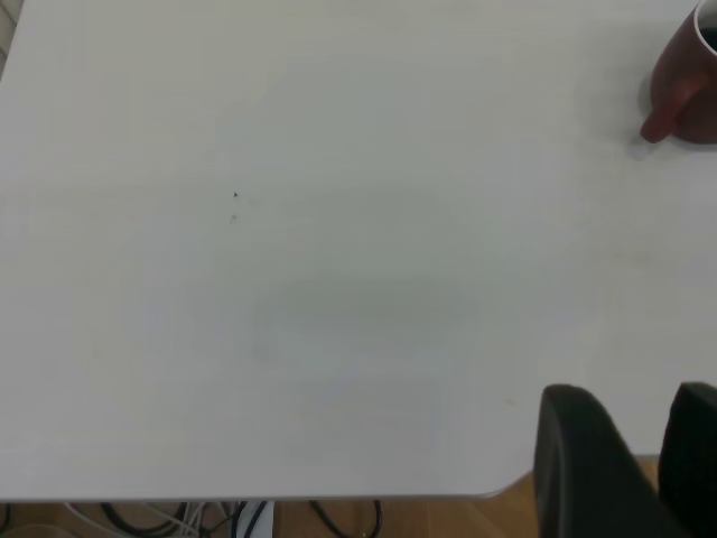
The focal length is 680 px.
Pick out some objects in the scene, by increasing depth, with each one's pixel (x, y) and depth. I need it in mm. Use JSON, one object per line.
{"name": "dark red mug", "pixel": [683, 82], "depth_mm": 496}
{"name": "white cable", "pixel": [195, 518], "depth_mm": 1251}

